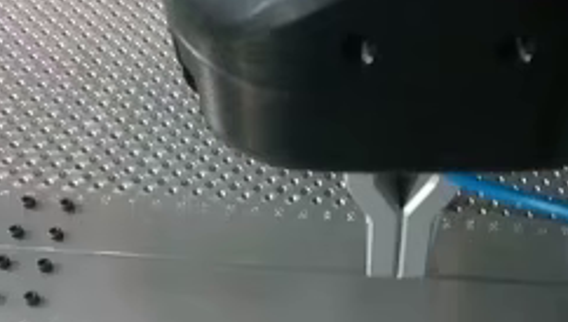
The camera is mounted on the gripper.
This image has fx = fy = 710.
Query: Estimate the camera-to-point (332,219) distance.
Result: 57.9 cm.
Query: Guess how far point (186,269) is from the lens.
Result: 54.3 cm.
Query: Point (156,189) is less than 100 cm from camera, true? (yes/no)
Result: Yes.
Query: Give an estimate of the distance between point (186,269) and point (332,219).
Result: 12.3 cm.
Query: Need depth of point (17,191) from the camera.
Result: 59.8 cm.
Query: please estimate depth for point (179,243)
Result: 56.0 cm.
